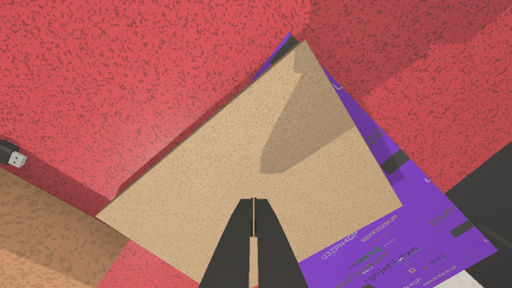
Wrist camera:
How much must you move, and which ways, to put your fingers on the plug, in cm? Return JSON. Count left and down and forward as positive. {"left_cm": 22.7, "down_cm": -2.4, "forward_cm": 4.4}
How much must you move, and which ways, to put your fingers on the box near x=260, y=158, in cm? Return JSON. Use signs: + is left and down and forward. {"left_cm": -0.6, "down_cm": -2.6, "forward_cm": 2.9}
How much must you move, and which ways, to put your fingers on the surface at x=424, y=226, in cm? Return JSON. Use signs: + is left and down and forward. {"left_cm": -22.3, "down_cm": 9.2, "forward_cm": 6.4}
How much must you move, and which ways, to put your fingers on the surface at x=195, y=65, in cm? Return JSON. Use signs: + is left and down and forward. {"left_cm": 4.9, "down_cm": -10.1, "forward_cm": 5.6}
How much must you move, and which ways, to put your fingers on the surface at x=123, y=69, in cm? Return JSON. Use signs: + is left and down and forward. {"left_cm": 10.9, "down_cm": -9.8, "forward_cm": 5.4}
